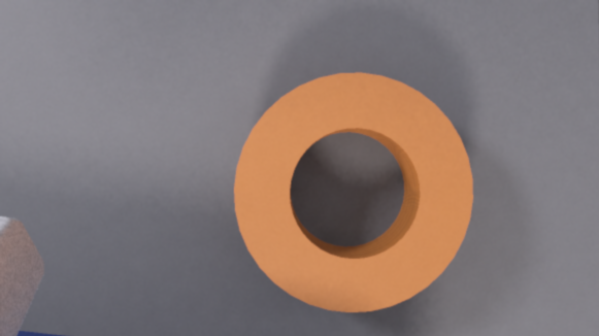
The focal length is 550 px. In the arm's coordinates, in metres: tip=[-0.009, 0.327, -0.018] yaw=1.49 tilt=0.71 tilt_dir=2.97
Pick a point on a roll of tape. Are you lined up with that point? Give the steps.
Roll of tape: pixel (418, 220)
Going straight down, the gripper lands at: (319, 210)
Error right in the image ≈ 0.023 m
Error up in the image ≈ -0.001 m
Image right, in the arm's axes = (cos(yaw), sin(yaw)) = (cos(1.49), sin(1.49)) = (0.081, 0.997)
Image up, in the arm's axes = (-sin(yaw), cos(yaw)) = (-0.997, 0.081)
Move = error right × image right + error up × image up = 0.023 × (0.081, 0.997) + (-0.001) × (-0.997, 0.081) = (0.003, 0.023) m
New position = tip + move = (-0.009, 0.327) + (0.003, 0.023) = (-0.006, 0.350) m
Distance to move = √(0.003² + 0.023²) = 0.023 m
Lined up (within 0.02 m)? 0.023 ≥ 0.02, so no
